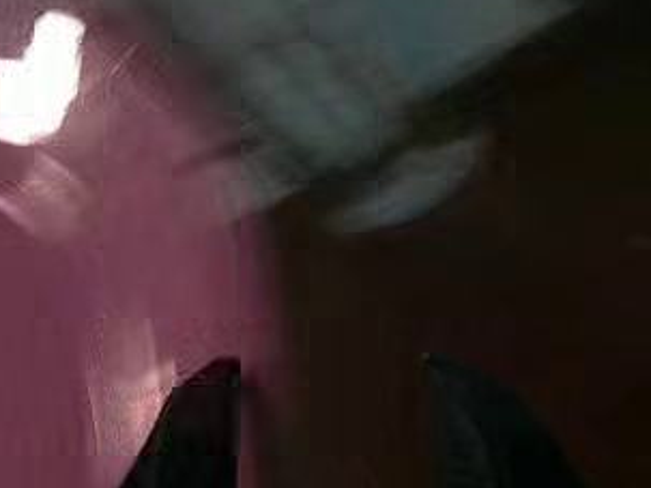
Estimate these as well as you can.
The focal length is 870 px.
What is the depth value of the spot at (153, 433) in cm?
8.8

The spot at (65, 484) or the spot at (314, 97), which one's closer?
spot at (65, 484)

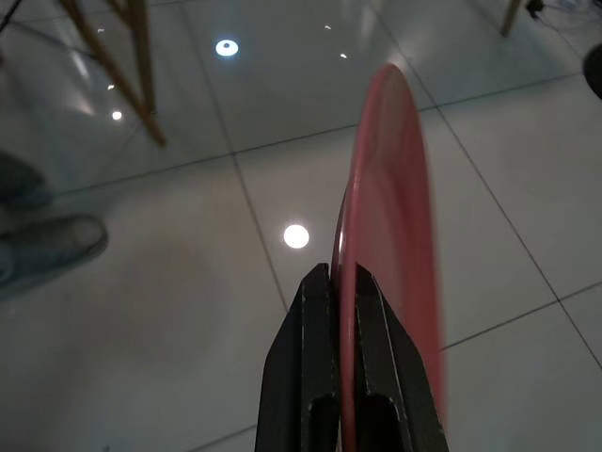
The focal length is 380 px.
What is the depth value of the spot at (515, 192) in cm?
90.5

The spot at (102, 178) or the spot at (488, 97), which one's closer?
spot at (102, 178)

